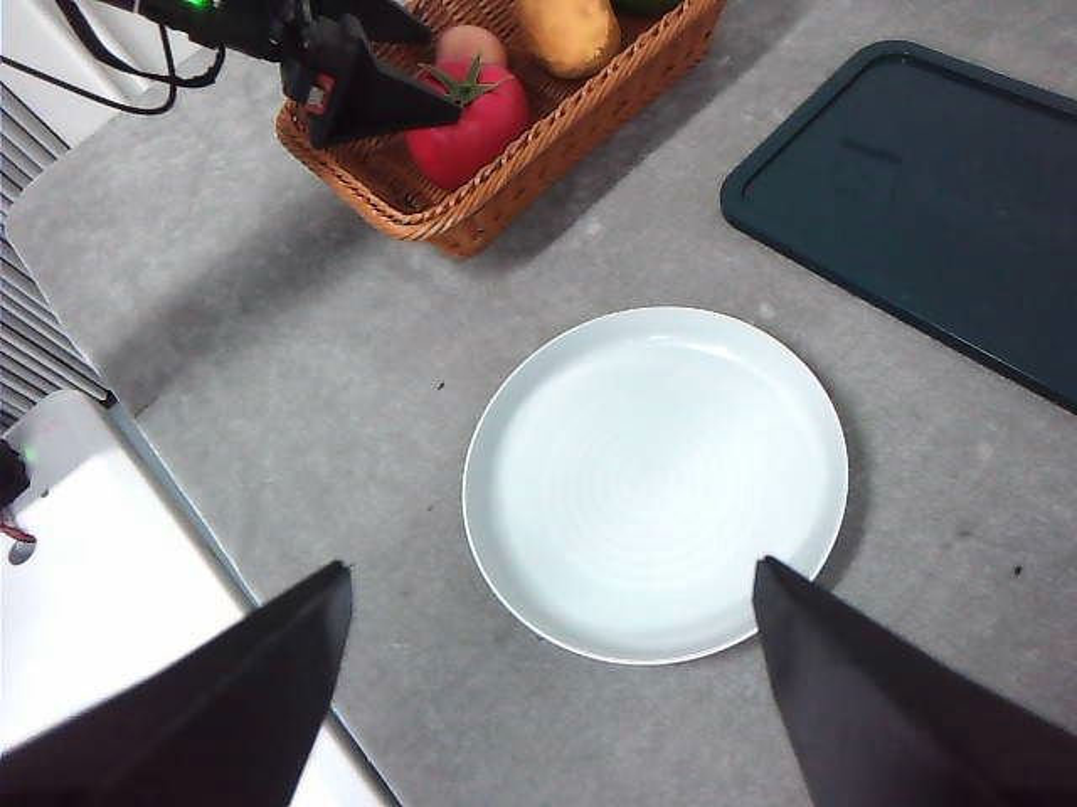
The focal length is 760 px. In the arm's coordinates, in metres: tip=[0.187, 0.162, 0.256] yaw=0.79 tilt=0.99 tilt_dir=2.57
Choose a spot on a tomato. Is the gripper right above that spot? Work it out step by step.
Tomato: pixel (480, 121)
Spot straight below the gripper: (723, 781)
Error right in the image ≈ -0.096 m
Error up in the image ≈ 0.360 m
Image right, in the arm's axes = (cos(yaw), sin(yaw)) = (cos(0.79), sin(0.79)) = (0.704, 0.710)
Image up, in the arm's axes = (-sin(yaw), cos(yaw)) = (-0.710, 0.704)
Move = error right × image right + error up × image up = -0.096 × (0.704, 0.710) + 0.360 × (-0.710, 0.704) = (-0.323, 0.185) m
Target = tip + move = (0.187, 0.162) + (-0.323, 0.185) = (-0.136, 0.347) m
Distance to move = √((-0.323)² + 0.185²) = 0.372 m
Lined up (within 0.02 m)? 0.372 ≥ 0.02, so no
